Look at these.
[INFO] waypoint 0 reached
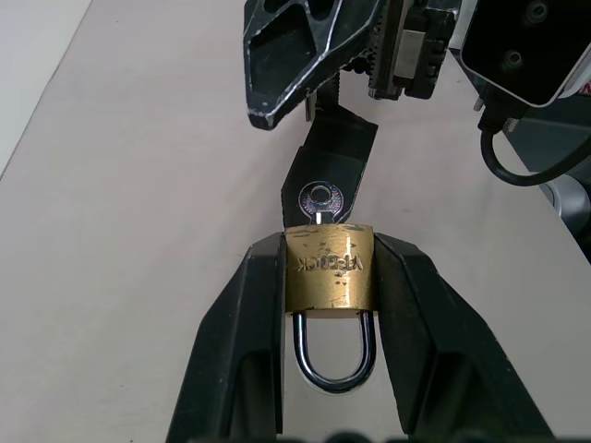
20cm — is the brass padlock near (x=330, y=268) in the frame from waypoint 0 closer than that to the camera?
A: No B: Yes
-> B: Yes
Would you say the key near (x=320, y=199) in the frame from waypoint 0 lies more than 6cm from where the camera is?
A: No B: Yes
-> B: Yes
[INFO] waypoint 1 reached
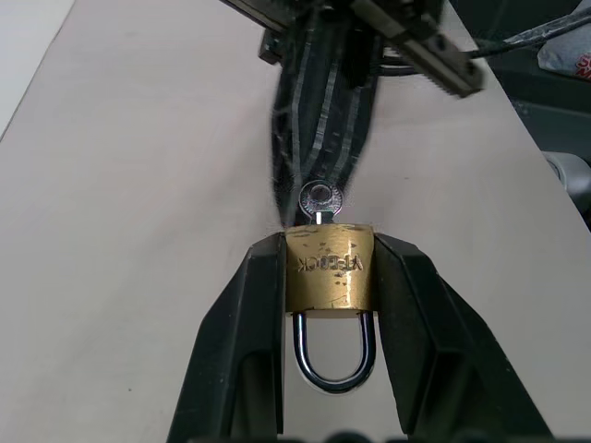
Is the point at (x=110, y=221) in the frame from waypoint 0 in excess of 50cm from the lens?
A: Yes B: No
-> B: No
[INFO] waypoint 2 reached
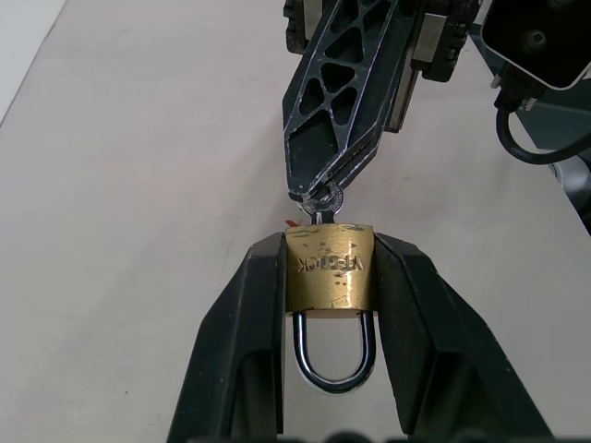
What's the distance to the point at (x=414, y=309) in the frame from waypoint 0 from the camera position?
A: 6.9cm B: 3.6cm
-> A: 6.9cm
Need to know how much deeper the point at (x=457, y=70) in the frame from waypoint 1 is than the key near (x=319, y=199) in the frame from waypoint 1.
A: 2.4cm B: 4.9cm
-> A: 2.4cm
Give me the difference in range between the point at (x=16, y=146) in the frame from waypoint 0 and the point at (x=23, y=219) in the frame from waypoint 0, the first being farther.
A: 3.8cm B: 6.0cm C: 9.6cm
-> A: 3.8cm
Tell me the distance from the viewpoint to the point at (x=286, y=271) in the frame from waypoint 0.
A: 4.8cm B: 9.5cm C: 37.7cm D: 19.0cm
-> B: 9.5cm
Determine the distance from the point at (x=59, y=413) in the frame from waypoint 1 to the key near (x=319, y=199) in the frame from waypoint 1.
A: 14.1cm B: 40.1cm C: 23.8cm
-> A: 14.1cm
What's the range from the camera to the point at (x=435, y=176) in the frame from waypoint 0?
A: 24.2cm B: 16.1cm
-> A: 24.2cm
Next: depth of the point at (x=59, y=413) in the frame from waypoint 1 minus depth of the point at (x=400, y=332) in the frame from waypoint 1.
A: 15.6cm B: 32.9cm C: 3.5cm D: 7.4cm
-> D: 7.4cm
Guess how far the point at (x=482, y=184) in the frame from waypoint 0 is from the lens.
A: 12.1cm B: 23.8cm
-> B: 23.8cm
